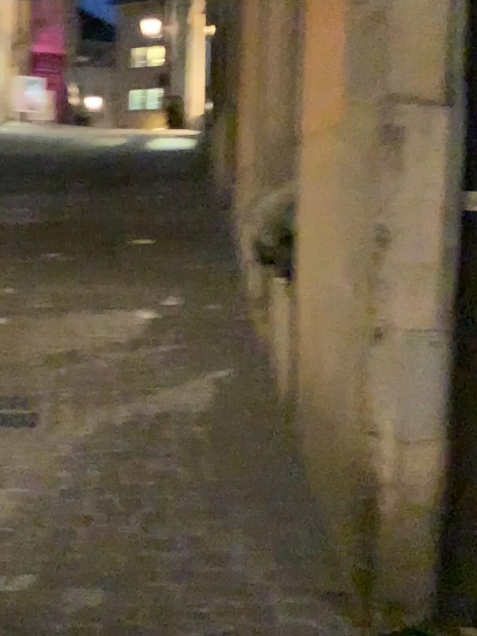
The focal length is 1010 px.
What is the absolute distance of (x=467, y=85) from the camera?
2.64 metres

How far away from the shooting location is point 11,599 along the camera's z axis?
9.09 feet

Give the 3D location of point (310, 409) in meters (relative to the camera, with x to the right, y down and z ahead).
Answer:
(0.25, 0.31, 3.44)

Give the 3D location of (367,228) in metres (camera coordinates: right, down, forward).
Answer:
(0.34, -0.23, 2.64)

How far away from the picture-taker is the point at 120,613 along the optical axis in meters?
2.73

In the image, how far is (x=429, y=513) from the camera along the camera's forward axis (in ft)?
8.96

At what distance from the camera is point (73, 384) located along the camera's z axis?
185 inches

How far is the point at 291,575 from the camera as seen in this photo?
3025 mm

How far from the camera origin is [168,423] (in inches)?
166

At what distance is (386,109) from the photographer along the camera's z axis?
2.65 meters

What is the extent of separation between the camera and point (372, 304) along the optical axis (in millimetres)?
2660
